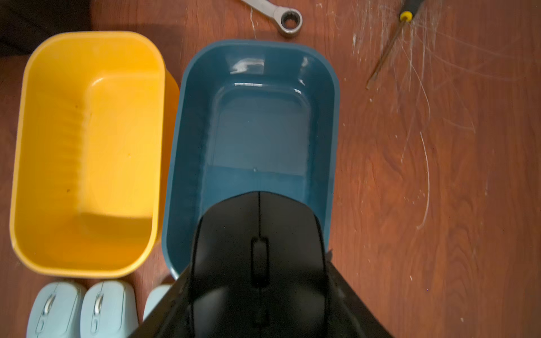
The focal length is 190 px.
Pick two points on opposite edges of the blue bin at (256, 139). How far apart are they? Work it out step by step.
Real size ≈ 16.4 cm
Edges: (171, 155), (334, 168)
Size in pixels = sqrt((334 - 171)^2 + (168 - 155)^2) = 164 px
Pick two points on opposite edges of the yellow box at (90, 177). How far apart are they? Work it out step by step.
Real size ≈ 24.6 cm
Edges: (80, 276), (106, 31)
Size in pixels = sqrt((106 - 80)^2 + (276 - 31)^2) = 246 px
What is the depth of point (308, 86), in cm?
23.4
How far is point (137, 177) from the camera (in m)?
0.256
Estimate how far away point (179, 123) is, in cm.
19.7
